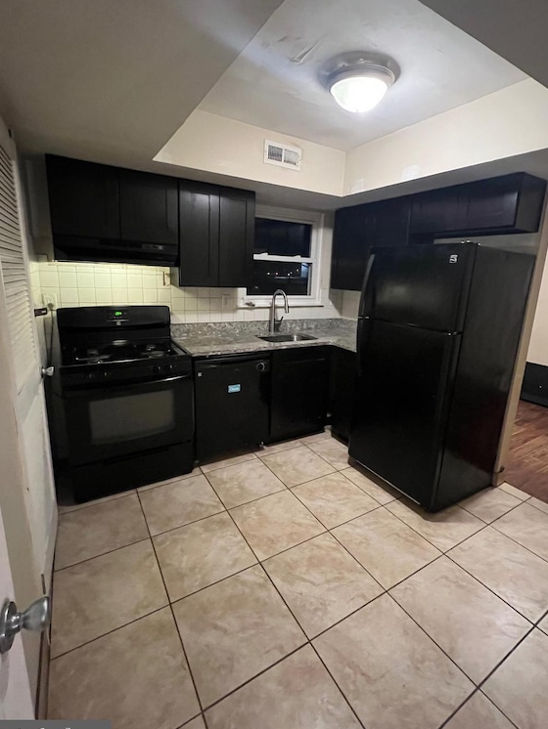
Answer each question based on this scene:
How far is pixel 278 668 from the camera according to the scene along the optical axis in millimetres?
1405

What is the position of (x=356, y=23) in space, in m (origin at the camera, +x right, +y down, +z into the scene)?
(0.34, -1.41, 1.31)

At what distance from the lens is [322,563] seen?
1877 millimetres

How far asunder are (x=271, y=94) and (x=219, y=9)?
3.87 ft

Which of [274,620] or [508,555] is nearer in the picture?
[274,620]

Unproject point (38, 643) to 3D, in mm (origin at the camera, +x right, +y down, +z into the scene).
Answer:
(-857, 1018, 1342)

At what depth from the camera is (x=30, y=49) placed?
3.53ft

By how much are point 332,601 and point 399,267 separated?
1.92 metres

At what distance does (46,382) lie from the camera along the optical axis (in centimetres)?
233

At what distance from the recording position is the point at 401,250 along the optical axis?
7.01 feet

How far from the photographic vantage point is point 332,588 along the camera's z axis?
1.73 metres

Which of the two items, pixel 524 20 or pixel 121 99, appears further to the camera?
pixel 121 99

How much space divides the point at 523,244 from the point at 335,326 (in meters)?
1.92

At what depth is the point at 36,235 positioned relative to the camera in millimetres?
2341

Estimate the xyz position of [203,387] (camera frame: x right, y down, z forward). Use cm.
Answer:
(-52, 16, 258)

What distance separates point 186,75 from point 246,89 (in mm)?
857

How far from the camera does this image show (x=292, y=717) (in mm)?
1264

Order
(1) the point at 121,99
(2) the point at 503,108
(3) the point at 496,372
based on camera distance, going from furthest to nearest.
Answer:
(3) the point at 496,372 > (2) the point at 503,108 > (1) the point at 121,99

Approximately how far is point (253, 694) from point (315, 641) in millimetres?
308

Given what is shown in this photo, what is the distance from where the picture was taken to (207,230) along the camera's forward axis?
258cm

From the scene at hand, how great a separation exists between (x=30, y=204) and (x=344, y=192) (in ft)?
7.45

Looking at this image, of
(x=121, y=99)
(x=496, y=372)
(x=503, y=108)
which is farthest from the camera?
(x=496, y=372)

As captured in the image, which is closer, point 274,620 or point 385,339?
point 274,620
